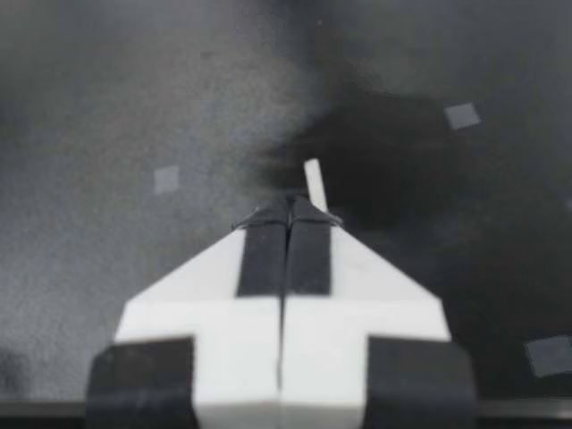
what is the distance from camera to the surface at 256,37 minus the distance to the surface at 190,209
A rough figure will do.
68 mm
